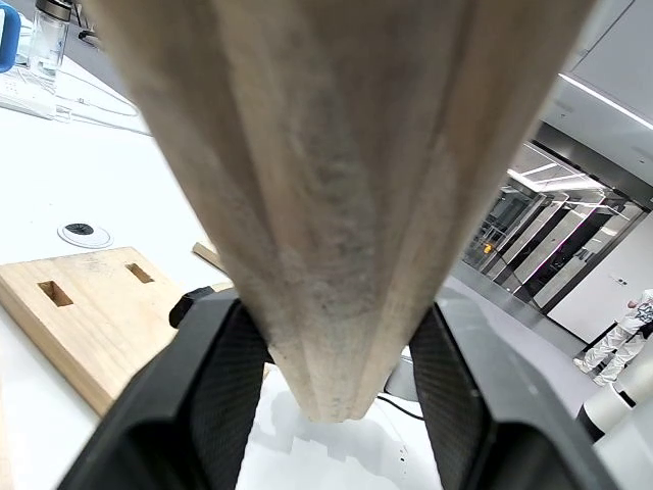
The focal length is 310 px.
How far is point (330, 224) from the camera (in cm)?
5.1
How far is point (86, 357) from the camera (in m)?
0.247
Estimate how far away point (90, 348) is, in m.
0.255
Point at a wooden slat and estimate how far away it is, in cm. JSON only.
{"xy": [339, 137], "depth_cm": 4.1}
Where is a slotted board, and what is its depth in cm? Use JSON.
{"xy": [94, 308], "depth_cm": 28.9}
